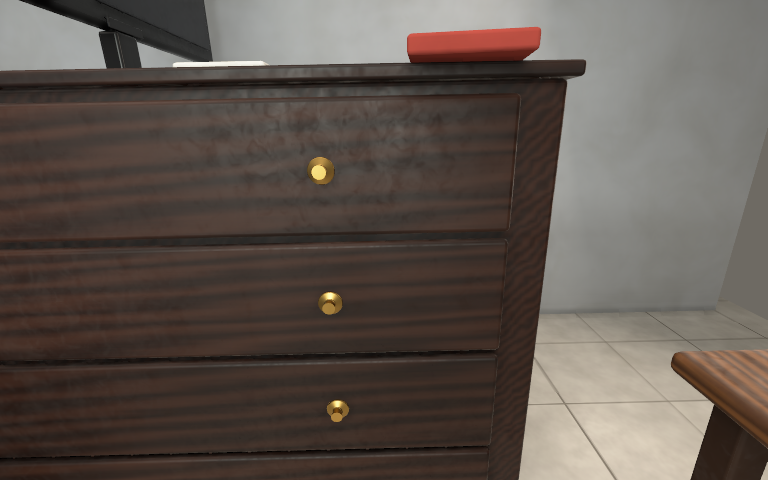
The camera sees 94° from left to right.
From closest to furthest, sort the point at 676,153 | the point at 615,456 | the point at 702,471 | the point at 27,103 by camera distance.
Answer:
the point at 702,471 < the point at 27,103 < the point at 615,456 < the point at 676,153

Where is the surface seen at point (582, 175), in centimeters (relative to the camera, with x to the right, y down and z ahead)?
(112.6, -36.6, 203.2)

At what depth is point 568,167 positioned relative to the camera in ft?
6.618

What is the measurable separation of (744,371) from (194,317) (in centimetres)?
102.3

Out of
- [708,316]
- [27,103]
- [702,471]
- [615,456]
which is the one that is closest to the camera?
[702,471]

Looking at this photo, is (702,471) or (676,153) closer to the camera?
(702,471)

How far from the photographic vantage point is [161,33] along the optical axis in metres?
1.320

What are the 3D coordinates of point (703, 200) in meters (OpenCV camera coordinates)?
(1.859, -0.230, 2.084)

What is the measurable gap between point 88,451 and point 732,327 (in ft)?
10.026

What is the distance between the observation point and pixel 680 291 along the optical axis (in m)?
2.258

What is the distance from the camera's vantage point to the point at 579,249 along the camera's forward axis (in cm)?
216.6

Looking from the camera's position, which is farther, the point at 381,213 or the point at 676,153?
the point at 676,153

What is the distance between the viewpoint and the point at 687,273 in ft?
7.289

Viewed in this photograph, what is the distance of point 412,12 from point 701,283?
2365 mm

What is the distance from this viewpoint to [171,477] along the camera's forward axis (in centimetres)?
97.1

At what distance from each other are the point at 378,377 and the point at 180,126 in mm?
703

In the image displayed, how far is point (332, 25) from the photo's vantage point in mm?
1792

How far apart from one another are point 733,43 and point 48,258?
2930 mm

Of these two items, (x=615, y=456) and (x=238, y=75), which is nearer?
(x=238, y=75)

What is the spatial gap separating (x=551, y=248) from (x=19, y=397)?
2.324 metres

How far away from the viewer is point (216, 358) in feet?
2.916

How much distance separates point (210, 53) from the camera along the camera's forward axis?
1.703 meters

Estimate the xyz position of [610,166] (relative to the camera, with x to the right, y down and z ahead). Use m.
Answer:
(1.276, -0.414, 2.018)
